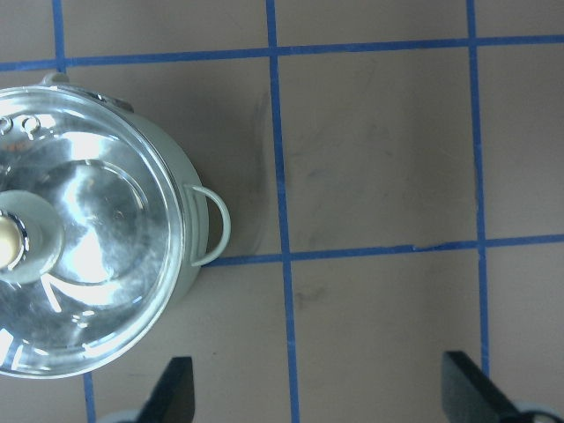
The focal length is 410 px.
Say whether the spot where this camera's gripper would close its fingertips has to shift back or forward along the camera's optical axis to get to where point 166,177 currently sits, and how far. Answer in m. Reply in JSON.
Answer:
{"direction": "forward", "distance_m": 0.179}

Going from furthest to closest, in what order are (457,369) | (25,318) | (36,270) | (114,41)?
(114,41) → (25,318) → (36,270) → (457,369)

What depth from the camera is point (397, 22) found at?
0.472m

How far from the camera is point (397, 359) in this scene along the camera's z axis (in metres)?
0.496

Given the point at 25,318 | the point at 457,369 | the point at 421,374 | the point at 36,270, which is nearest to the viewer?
the point at 457,369

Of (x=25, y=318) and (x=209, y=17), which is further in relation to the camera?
(x=209, y=17)

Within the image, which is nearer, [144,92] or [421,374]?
[144,92]

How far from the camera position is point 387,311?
0.492 m

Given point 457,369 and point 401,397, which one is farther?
point 401,397

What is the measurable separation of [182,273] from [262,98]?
0.226m

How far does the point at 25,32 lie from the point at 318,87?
338 mm

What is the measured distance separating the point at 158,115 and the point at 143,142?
0.476ft

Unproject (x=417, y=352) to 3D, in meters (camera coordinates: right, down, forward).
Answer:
(0.159, 0.176, 0.497)

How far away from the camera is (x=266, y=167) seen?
0.476 metres

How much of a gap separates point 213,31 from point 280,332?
14.18 inches

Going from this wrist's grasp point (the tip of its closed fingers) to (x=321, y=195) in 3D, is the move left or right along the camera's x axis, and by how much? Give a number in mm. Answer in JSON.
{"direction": "right", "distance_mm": 29}

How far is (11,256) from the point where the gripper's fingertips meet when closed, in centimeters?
23.7

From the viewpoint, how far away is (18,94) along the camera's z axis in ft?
1.097

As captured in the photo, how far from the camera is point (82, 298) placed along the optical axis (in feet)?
1.376

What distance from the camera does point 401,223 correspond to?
48.6 centimetres

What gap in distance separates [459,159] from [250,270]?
0.281 metres

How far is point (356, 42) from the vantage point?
0.471m

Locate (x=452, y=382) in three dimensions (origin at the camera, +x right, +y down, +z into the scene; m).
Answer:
(0.055, 0.058, 0.136)

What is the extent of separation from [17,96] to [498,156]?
0.500 m

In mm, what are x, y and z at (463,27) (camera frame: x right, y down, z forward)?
(205, -212, 475)

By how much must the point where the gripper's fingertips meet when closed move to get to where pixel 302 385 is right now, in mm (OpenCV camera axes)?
(8, 154, 334)

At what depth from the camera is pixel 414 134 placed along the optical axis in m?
0.480
